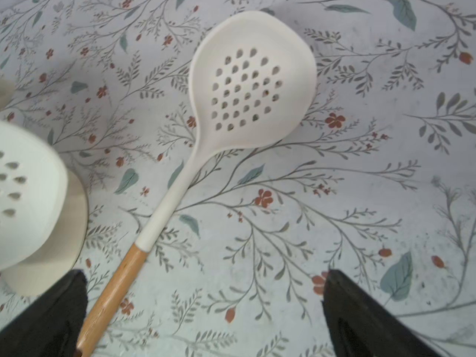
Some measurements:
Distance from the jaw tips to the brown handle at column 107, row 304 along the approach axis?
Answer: approximately 0.084 m
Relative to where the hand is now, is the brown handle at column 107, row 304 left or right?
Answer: left
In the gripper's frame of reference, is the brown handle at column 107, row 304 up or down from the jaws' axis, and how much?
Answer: 0.146 m down
